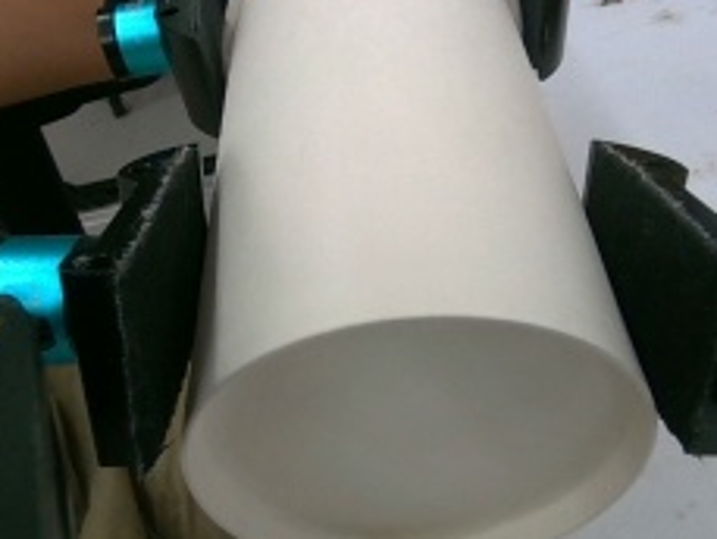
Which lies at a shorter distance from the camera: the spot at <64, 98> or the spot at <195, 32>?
the spot at <195, 32>
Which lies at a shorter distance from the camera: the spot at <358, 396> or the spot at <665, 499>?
the spot at <358, 396>
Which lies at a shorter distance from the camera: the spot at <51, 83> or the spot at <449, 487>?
the spot at <449, 487>
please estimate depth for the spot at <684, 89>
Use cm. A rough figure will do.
34 cm
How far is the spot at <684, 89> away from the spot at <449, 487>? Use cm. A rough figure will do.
31 cm
